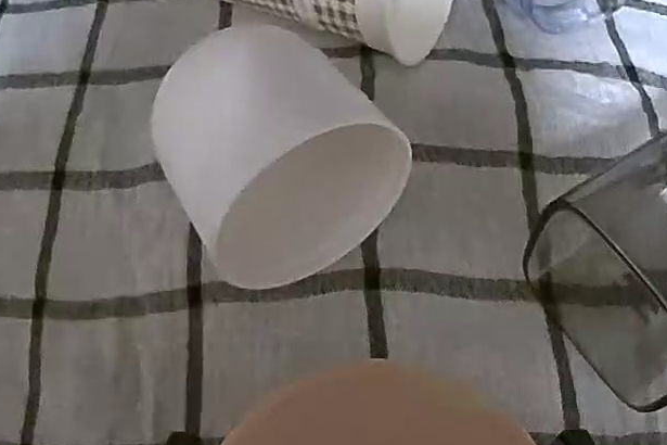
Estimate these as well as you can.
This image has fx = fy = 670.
Question: How far from the camera would you say the white cup at <280, 161> is in cm? No need to be exact.
Answer: 17 cm

Question: Could you tell me the width of the white cup at <280, 161> in cm? No need to be exact.
Answer: 6 cm

Question: Looking at this picture, how long is the white cup at <280, 161> in cm? No need to be exact.
Answer: 8 cm

